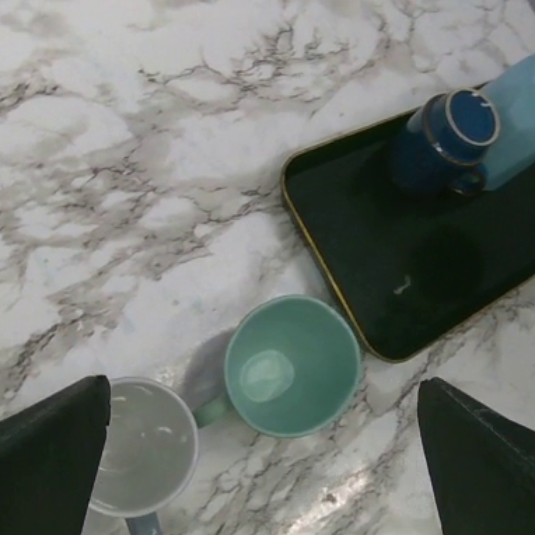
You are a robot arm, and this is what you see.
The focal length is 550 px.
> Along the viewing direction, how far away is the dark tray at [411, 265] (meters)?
About 0.468 m from the camera.
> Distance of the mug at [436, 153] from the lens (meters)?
I'd estimate 0.423 m.
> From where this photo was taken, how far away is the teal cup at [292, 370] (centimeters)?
40.3 cm, roughly.
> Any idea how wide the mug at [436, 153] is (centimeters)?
Around 8.0 cm, I'd say.
